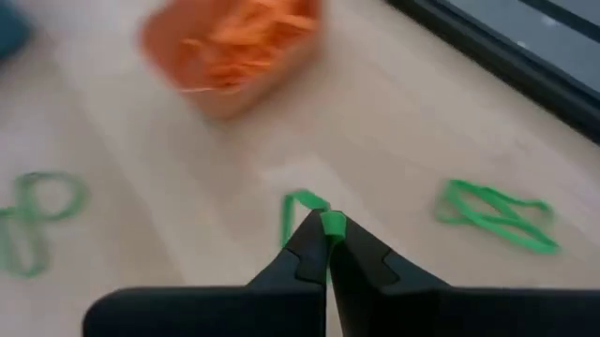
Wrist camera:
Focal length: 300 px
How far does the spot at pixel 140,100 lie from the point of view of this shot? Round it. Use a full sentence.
Looking through the camera, the spot at pixel 140,100 is about 30 cm away.
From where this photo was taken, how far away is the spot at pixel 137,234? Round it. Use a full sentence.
Relative to the camera, the spot at pixel 137,234 sits at a depth of 25 cm.
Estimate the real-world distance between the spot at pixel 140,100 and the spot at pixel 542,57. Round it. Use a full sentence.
The direct distance between the spot at pixel 140,100 and the spot at pixel 542,57 works out to 35 cm.
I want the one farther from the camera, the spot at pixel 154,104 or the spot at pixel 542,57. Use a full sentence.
Of the pair the spot at pixel 154,104 and the spot at pixel 542,57, the one farther out is the spot at pixel 154,104.
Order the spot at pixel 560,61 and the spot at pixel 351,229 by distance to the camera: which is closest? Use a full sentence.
Comparing how far the spot at pixel 560,61 and the spot at pixel 351,229 are from the camera, the nearer is the spot at pixel 351,229.
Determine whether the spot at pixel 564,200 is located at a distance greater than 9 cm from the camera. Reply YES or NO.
YES
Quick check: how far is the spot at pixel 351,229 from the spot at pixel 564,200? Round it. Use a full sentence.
From the spot at pixel 351,229 to the spot at pixel 564,200 it is 21 cm.
